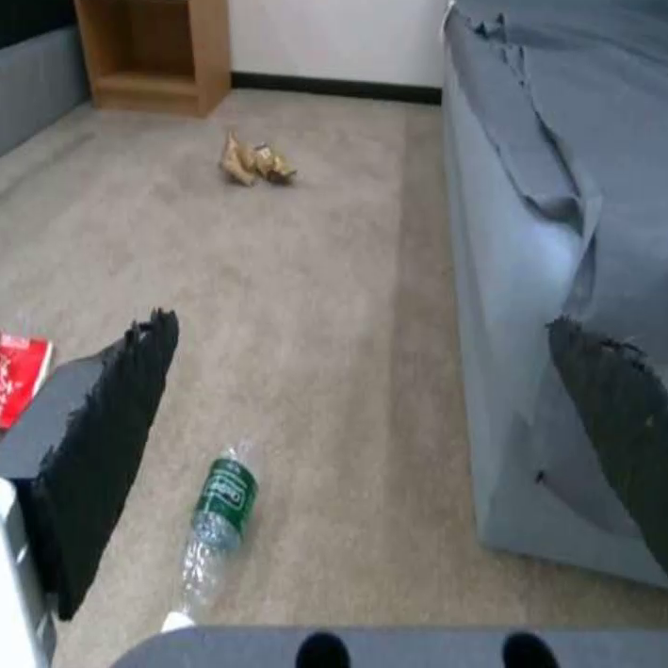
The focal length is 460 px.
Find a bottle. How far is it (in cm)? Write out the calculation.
Pixel: (229, 492)
Edge pixels: (191, 531), (238, 546)
Span in pixels = sqrt((238 - 191)^2 + (546 - 531)^2) = 49 px
Real span ≈ 5.2 cm
Depth = focal length * real span / span in pixels = 460 * 5.2 / 49 = 48.8 cm
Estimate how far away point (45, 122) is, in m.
1.46
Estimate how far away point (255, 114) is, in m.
1.63
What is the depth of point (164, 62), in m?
1.78
